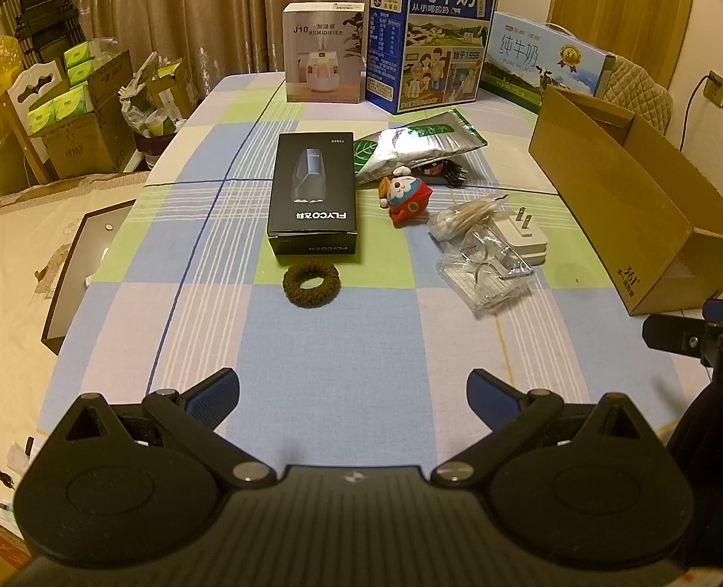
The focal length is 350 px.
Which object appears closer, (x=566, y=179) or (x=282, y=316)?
(x=282, y=316)

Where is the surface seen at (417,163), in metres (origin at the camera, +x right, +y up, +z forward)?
(0.067, 0.154, 0.389)

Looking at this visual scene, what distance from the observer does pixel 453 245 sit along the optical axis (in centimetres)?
35.0

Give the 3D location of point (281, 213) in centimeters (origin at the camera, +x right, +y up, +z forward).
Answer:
(-7.0, 7.1, 29.8)

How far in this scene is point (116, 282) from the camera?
295 millimetres

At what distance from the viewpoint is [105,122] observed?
795mm

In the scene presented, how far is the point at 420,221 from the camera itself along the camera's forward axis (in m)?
0.372

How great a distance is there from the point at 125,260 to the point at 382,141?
0.325m

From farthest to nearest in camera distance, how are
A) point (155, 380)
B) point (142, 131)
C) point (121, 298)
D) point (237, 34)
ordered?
point (237, 34)
point (142, 131)
point (121, 298)
point (155, 380)

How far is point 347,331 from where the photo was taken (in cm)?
28.4

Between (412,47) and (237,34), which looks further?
(237,34)

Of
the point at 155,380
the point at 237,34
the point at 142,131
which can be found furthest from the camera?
the point at 237,34

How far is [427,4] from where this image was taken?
0.391 metres

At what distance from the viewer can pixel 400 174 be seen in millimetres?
376

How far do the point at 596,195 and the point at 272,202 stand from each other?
390 mm

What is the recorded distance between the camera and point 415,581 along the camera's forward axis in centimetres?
3.6

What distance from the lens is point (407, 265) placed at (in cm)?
33.0

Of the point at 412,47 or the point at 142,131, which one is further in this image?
the point at 142,131

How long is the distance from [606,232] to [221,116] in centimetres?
61.4

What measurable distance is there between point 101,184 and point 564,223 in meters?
1.182

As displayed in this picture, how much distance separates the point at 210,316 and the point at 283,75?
24.04 inches

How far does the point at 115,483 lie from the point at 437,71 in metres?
0.646

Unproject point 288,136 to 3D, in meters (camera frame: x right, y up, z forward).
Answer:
(-0.075, 0.163, 0.331)
